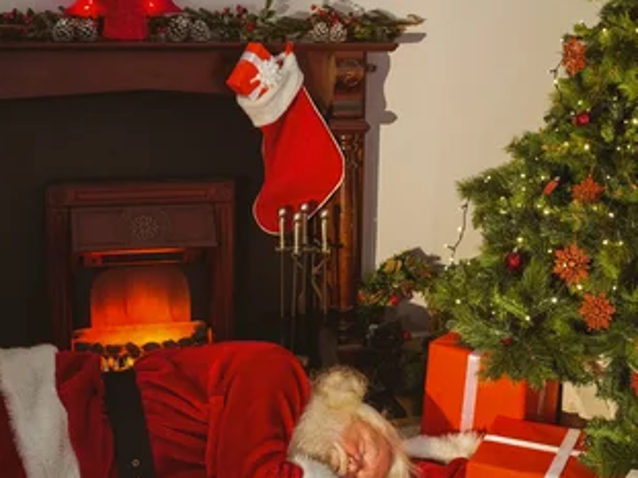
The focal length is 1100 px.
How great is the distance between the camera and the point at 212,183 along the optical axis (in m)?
3.74

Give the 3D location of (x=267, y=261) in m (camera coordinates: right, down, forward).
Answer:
(-0.18, 0.08, 3.97)

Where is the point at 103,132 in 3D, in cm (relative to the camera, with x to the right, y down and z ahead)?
(-72, -36, 376)

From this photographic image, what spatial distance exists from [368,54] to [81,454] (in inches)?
75.4

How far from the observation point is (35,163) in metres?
3.73

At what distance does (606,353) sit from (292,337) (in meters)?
1.31

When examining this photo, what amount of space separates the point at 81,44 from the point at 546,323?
5.41 feet

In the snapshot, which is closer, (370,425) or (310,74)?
(370,425)

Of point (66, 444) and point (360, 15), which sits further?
point (360, 15)

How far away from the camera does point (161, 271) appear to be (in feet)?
12.7

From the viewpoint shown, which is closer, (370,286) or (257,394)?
(257,394)

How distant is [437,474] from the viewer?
9.85 feet

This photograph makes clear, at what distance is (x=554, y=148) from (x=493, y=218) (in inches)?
12.8

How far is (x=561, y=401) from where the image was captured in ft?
11.4

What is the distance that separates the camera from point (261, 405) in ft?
8.63

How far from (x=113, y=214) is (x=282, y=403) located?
126 centimetres

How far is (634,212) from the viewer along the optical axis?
9.56 feet

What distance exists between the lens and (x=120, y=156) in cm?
378

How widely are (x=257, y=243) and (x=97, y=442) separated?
145 centimetres

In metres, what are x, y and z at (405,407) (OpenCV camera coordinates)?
(0.29, 0.57, 3.73)

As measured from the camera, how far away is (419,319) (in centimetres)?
422
